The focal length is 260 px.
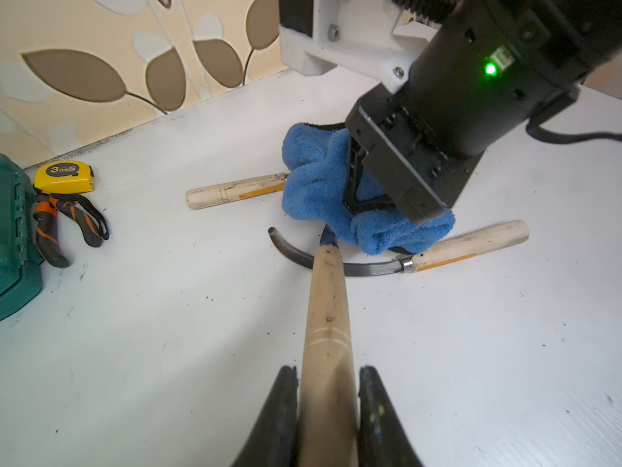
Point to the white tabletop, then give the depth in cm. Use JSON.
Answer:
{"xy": [159, 384], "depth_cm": 24.1}

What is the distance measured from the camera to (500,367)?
20.9 cm

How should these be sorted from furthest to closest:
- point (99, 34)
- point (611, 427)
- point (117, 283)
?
point (99, 34), point (117, 283), point (611, 427)

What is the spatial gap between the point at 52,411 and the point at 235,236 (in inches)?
8.23

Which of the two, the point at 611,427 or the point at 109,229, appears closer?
the point at 611,427

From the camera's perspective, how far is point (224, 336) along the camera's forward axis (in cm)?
25.6

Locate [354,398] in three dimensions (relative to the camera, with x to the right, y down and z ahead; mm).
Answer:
(15, 52, 88)

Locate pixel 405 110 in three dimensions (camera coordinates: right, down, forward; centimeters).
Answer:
(5.1, -6.1, 13.5)

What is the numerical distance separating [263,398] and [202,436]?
5.2 centimetres

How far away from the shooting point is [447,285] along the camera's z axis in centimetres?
25.3

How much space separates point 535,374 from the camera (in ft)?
0.663

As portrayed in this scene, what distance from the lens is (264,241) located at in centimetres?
31.3

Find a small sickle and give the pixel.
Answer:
(326, 308)

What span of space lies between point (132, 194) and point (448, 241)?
0.418 m

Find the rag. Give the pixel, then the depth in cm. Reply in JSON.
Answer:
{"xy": [317, 181], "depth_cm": 22.7}

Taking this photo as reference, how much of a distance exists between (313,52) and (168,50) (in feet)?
1.464

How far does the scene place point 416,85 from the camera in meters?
0.128

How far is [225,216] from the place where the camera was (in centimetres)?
34.2

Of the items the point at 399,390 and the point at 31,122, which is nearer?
the point at 399,390

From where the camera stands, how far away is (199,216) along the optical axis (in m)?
0.349
